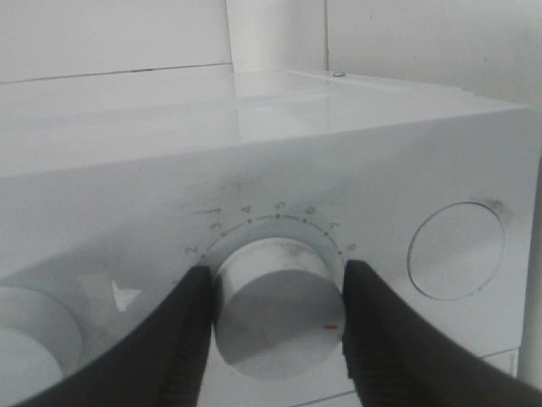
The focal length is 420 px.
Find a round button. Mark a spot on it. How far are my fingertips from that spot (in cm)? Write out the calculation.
Where the fingertips would meet: at (271, 298), depth ≈ 12.0 cm
Round button: at (458, 251), depth ≈ 13.9 cm
Ahead = object depth - fingertip depth = 13.9 - 12.0 = 1.9 cm
Right of the fingertips ≈ 6.1 cm
Down from the fingertips ≈ -1.1 cm
Distance = √(ahead² + right² + down²) = √(1.9² + 6.1² + (-1.1)²) = 6.5 cm
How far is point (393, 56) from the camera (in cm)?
25.1
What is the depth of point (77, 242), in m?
0.112
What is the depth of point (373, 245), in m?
0.131
